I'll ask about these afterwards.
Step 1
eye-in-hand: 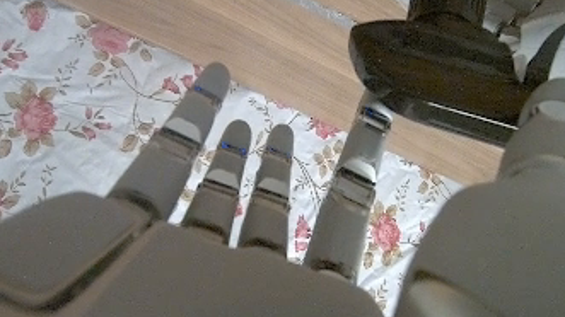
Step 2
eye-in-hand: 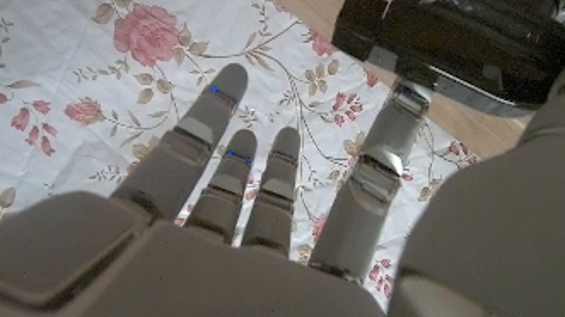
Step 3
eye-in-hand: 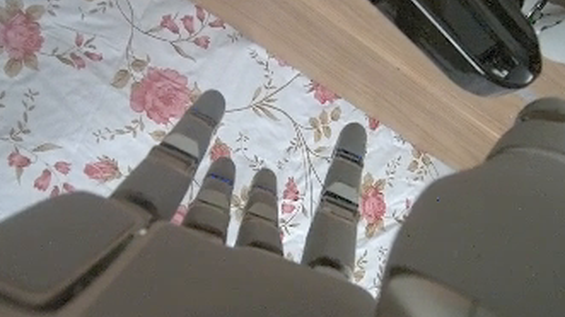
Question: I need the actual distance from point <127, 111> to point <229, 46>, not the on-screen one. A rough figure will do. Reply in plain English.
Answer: I'd say 0.18 meters.

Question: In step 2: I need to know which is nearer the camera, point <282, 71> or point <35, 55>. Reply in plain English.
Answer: point <35, 55>

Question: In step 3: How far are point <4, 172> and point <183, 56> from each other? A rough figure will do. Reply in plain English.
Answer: I'd say 0.28 meters.

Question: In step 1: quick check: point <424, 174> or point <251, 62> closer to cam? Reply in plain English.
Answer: I'd say point <251, 62>.

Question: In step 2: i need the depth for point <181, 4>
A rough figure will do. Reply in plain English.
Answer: 0.55 meters from the camera.

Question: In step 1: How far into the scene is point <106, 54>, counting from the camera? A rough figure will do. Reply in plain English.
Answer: 0.61 meters, roughly.

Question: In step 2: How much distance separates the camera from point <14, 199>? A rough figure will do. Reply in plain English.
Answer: Roughly 0.52 meters.

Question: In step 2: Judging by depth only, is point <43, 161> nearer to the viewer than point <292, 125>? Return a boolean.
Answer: True

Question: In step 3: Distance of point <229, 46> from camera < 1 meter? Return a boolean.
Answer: True

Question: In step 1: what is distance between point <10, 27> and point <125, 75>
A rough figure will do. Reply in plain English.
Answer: Roughly 0.17 meters in a straight line.

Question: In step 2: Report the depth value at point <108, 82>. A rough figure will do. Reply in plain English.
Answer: About 0.53 meters from the camera.

